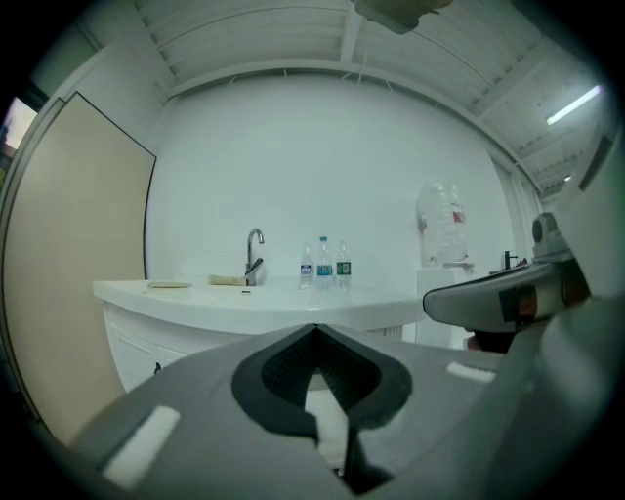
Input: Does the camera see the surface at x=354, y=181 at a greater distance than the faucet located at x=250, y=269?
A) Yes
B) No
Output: A)
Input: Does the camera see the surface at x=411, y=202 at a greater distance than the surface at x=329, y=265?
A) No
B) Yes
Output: B)
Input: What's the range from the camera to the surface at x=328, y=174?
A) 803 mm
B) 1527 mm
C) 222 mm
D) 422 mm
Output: A)
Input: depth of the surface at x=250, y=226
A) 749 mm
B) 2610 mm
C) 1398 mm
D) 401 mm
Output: A)
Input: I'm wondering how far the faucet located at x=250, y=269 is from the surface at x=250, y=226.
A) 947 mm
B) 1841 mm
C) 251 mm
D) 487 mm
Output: C)
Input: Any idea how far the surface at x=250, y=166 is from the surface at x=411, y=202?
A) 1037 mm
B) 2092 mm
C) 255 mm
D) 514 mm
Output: A)
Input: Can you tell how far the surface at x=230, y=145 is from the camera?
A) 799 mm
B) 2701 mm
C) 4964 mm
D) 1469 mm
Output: A)
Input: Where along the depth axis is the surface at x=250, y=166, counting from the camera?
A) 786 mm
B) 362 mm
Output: A)
